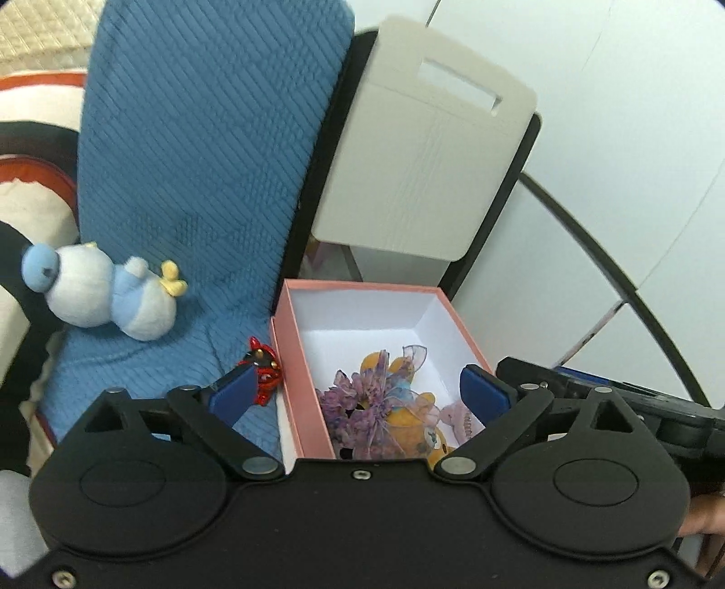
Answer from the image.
Q1. how far behind pixel (619, 463), depth-wise, is pixel (120, 142) in cm? Just the number.
A1. 30.6

Q2. Is pixel (335, 307) nearer than 82cm to the camera or not? (Y/N)
A2. Y

Q3. How far away from the viewer does pixel (483, 190) sit in cm? Just the number.
A3. 55.3

Q4. Depth ordering question: pixel (122, 380) in front of pixel (171, 428) relative to the camera? (Y/N)
A4. N

Q5. Pixel (264, 68) is how far from the camera in cm? Just the number.
A5. 36.4

